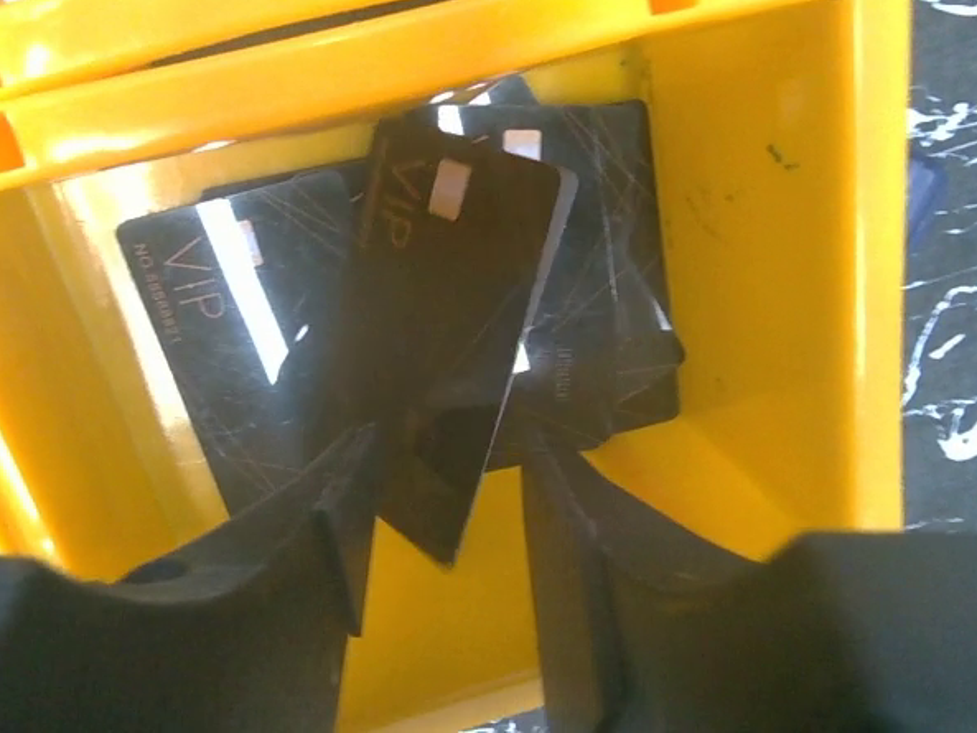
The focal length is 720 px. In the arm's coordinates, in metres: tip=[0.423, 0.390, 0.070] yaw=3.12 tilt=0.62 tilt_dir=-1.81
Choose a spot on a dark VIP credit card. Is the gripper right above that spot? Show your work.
Dark VIP credit card: pixel (465, 214)
Going straight down, the gripper lands at: (450, 436)
Error right in the picture: about 0.004 m
Error up in the picture: about 0.045 m
Picture right, in the arm's axes = (cos(yaw), sin(yaw)) = (cos(3.12), sin(3.12)) = (-1.000, 0.022)
Picture up, in the arm's axes = (-sin(yaw), cos(yaw)) = (-0.022, -1.000)
Move = error right * picture right + error up * picture up = 0.004 * (-1.000, 0.022) + 0.045 * (-0.022, -1.000) = (-0.005, -0.045) m
Goal = tip + move = (0.423, 0.390) + (-0.005, -0.045) = (0.418, 0.345) m
Length of the move = sqrt((-0.005)^2 + (-0.045)^2) = 0.045 m
Lined up (within 0.02 m)? 0.045 >= 0.02, so no
